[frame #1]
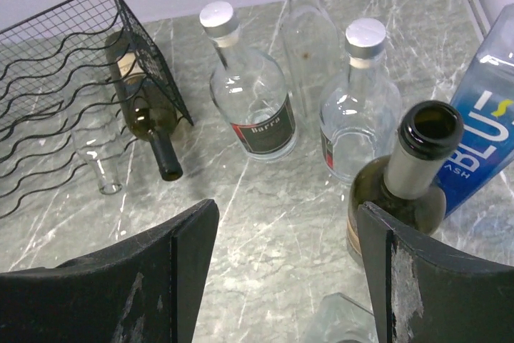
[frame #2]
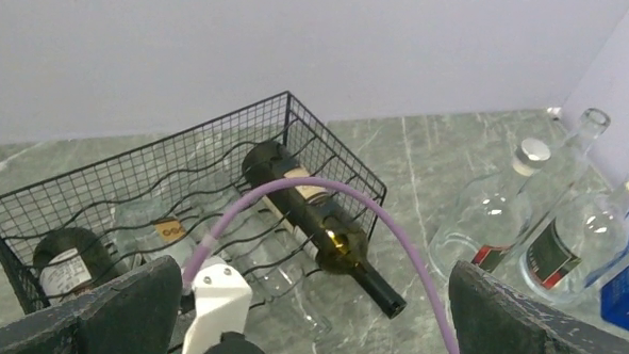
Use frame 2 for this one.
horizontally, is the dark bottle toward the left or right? left
